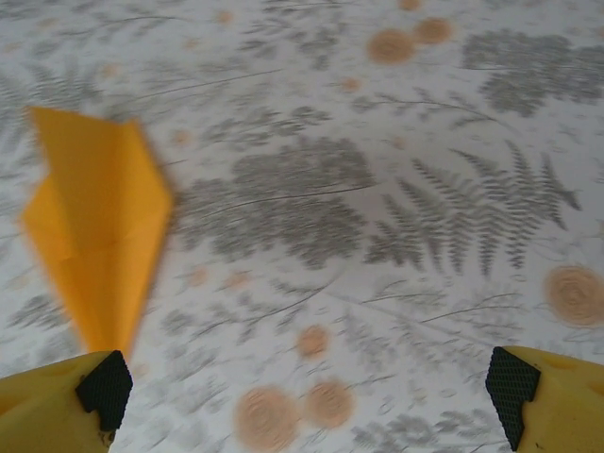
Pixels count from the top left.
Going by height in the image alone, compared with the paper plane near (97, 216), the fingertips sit lower.
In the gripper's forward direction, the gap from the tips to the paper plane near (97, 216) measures 17 cm.
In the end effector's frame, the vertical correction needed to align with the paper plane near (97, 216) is 3 cm down.
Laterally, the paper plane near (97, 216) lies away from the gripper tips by 15 cm left.
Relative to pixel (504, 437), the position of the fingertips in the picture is higher.
